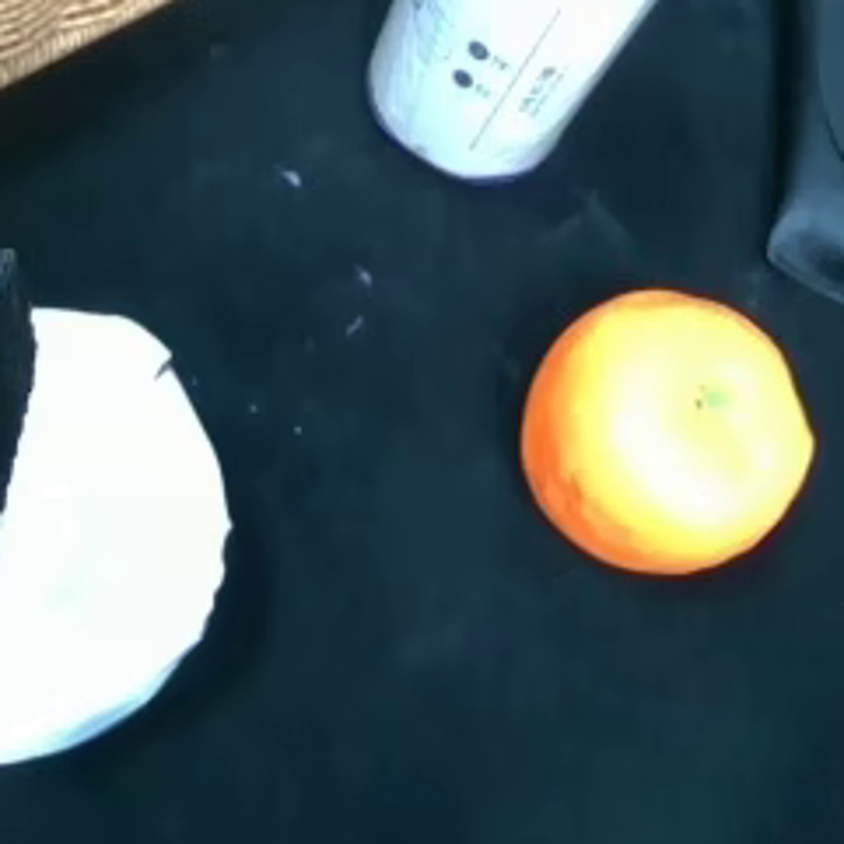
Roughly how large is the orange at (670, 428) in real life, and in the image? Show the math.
Physical span ≈ 7.5 cm
Edges: (565, 534), (766, 333)
Span in the image = √((766 − 565)² + (534 − 333)²) = 284 px
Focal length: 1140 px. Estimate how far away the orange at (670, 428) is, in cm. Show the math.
Distance = focal length × physical span / span in the image = 1140 × 7.5 / 284 = 30.1 cm
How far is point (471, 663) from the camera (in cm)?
29.3
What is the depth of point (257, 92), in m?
0.347
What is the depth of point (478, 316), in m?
0.334
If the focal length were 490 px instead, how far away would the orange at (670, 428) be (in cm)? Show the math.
Distance = focal length × physical span / span in the image = 490 × 7.5 / 284 = 12.9 cm
